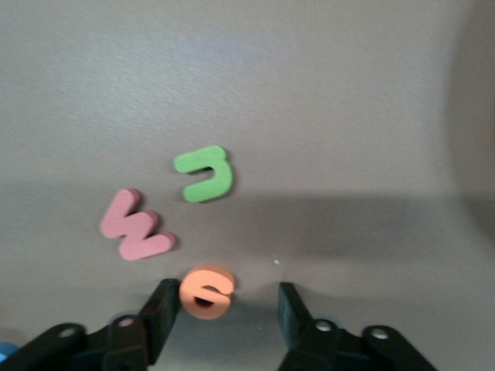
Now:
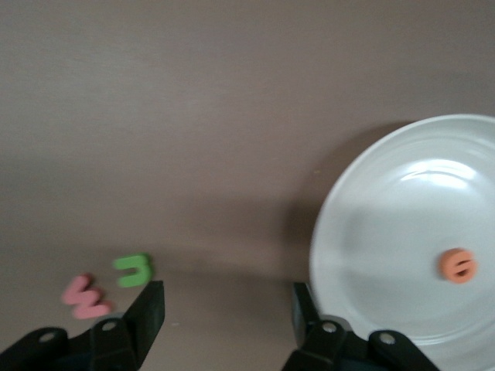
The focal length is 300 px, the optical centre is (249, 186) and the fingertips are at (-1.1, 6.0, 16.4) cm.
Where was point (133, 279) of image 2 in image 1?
[206, 188]
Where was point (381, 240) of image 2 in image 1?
out of view
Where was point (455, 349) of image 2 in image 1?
out of view
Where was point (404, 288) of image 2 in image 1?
out of view
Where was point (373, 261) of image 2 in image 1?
out of view
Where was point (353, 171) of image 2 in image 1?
out of view
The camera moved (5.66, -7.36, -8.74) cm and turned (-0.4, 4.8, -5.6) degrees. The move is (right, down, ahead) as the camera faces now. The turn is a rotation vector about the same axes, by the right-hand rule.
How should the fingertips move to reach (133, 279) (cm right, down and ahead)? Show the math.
In image 1: (206, 188)
Lens distortion: small
Corrected for the turn = (206, 188) rotated by (0.4, -4.8, 5.6) degrees = (180, 180)
Disparity in y = 180 - 279 = -99 px
Pixels from centre = 180 - 186 = -6 px
Depth = (focal length · move down - pixels from centre · move ahead) / disparity = (300 · (-7.36) - (-6) · (-8.74)) / (-99) = (-2208 - 52.44) / (-99) = -2260.44 / (-99) = 22.8 cm
Right of the camera = (x - centre x) · depth / focal length = (133 - 249) · 22.8 / 300 = -8.8 cm
Down from the camera = (y - centre y) · depth / focal length = (279 - 186) · 22.8 / 300 = 7.1 cm
Offset = (right, down, depth) - fingertips = (-8.8, 7.1, 22.8) - (-1.1, 6.0, 16.4) = (-7.7, 1.1, 6.4) cm
Between the fingers? no
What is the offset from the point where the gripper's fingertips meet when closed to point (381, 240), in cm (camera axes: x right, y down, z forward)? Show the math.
In image 1: out of view, so can't triangulate
Depth by eye ≈ 22.8 cm
Right of the camera = (x - centre x) · depth / focal length = (381 - 249) · 22.8 / 300 = 10.0 cm
Down from the camera = (y - centre y) · depth / focal length = (240 - 186) · 22.8 / 300 = 4.1 cm
Offset = (right, down, depth) - fingertips = (10.0, 4.1, 22.8) - (-1.1, 6.0, 16.4) = (11.1, -1.9, 6.4) cm
Between the fingers? no
